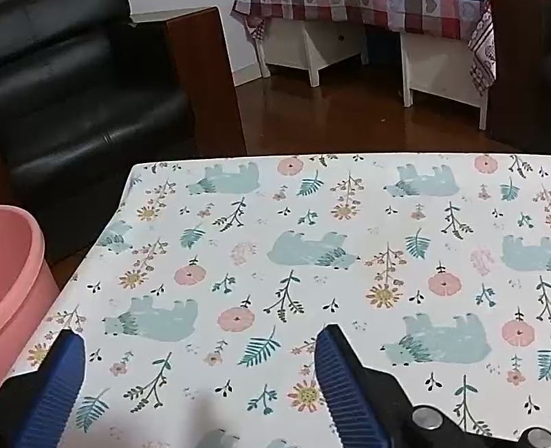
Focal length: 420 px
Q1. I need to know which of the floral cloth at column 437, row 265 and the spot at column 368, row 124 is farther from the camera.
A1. The spot at column 368, row 124

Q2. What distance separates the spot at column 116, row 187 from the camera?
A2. 44.3 inches

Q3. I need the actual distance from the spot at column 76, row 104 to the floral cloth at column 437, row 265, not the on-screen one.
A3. 49.9 inches

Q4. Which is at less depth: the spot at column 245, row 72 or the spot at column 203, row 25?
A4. The spot at column 203, row 25

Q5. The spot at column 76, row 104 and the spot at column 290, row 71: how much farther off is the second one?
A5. 40.6 inches

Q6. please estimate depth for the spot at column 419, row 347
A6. 9.1 inches

